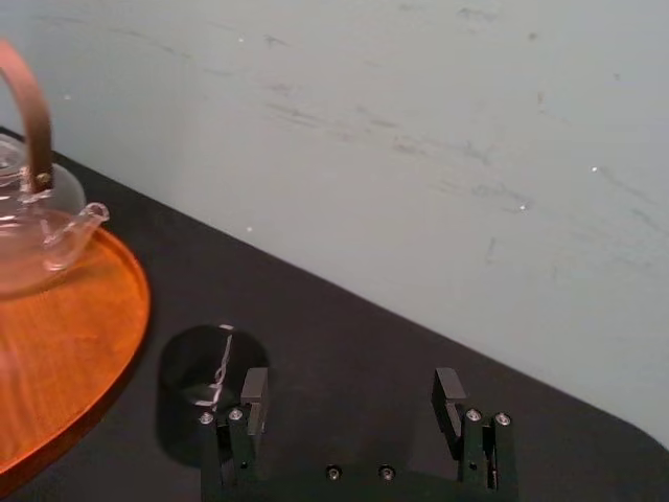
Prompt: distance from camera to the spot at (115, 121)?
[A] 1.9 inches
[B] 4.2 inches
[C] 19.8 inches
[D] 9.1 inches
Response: C

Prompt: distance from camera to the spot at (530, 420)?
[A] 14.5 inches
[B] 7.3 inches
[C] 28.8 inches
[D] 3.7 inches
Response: A

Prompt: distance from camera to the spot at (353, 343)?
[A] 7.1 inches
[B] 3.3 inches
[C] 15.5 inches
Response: C

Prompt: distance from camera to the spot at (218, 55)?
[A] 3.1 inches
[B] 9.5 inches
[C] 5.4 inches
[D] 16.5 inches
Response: D

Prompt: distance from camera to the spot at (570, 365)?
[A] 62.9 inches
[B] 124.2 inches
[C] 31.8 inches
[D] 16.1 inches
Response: D

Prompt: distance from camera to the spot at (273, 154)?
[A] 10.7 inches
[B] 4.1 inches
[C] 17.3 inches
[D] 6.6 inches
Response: C

